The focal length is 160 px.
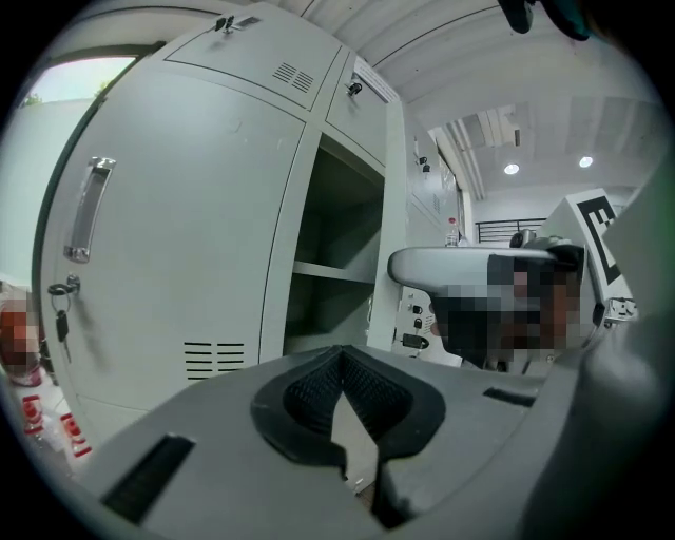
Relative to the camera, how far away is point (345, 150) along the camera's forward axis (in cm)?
24.6

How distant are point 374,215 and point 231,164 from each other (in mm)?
386

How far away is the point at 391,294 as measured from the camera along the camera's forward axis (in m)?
0.140

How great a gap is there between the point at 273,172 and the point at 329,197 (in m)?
0.326

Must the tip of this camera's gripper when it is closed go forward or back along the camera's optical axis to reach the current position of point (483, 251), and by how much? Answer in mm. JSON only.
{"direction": "back", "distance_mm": 41}

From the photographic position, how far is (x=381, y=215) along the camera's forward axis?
1.412 feet

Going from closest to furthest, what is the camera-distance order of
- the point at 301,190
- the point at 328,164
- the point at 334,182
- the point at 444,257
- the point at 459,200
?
1. the point at 444,257
2. the point at 301,190
3. the point at 328,164
4. the point at 334,182
5. the point at 459,200

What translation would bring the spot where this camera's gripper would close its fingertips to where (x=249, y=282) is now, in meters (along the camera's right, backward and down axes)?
(-0.106, -0.051, -0.039)

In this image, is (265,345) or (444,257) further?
(265,345)

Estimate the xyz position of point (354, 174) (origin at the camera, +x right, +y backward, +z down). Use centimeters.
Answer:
(3.7, -33.4, -21.7)

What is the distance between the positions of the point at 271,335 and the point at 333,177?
36.4 cm

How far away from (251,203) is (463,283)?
0.204 meters

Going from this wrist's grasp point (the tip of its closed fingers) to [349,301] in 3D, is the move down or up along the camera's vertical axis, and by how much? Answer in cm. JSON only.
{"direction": "down", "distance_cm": 4.5}

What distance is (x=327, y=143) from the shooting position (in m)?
0.231

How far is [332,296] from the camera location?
0.548m

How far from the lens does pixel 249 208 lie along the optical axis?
15.7 centimetres

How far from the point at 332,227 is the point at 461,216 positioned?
5.778m

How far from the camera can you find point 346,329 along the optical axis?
472 millimetres

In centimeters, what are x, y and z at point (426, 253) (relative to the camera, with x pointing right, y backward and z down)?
(5.5, -9.2, -1.0)

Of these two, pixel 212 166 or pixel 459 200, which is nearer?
pixel 212 166

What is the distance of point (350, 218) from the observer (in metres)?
0.535

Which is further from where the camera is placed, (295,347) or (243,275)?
(295,347)

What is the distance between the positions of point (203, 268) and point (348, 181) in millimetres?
363

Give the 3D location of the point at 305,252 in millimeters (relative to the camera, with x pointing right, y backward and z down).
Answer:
(-137, -636, -67)

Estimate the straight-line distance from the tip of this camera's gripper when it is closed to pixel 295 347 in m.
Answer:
0.370

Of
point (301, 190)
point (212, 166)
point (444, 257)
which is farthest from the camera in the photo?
point (301, 190)

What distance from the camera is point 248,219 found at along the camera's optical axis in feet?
0.516
